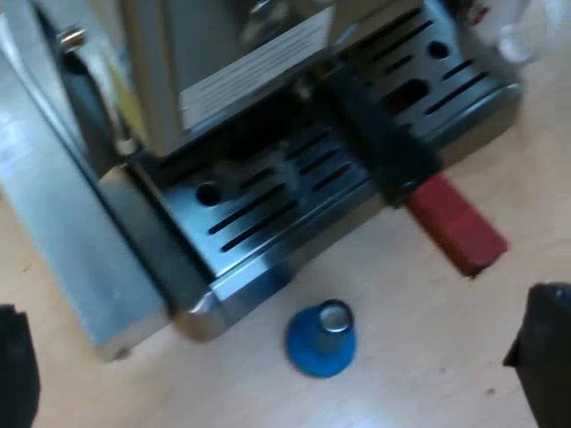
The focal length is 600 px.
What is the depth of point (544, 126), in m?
0.527
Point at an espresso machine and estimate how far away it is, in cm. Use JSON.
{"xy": [232, 39], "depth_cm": 21.0}
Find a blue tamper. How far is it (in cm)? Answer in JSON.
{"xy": [322, 338], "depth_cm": 38.6}
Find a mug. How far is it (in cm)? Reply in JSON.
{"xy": [499, 6], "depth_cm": 50.7}
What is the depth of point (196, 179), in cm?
43.2
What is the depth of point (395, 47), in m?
0.489
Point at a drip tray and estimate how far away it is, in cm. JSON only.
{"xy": [253, 220], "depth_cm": 42.0}
